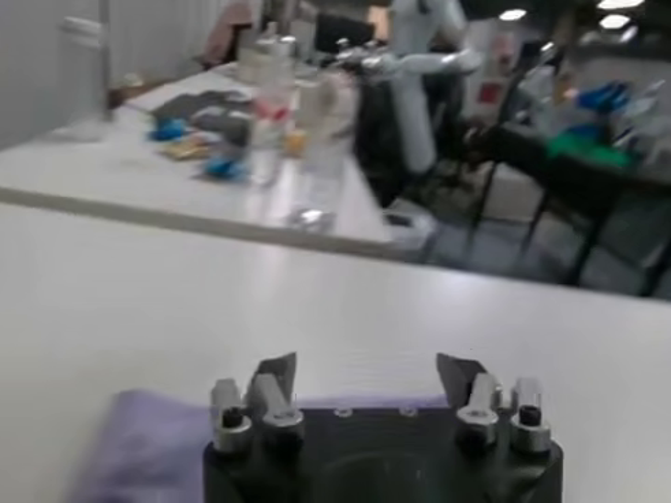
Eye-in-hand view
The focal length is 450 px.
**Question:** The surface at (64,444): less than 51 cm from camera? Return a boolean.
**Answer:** True

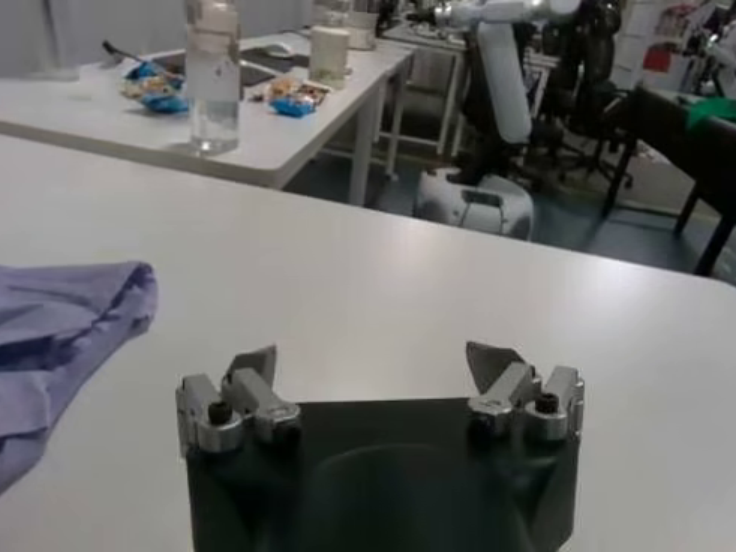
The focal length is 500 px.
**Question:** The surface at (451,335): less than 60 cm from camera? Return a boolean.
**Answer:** True

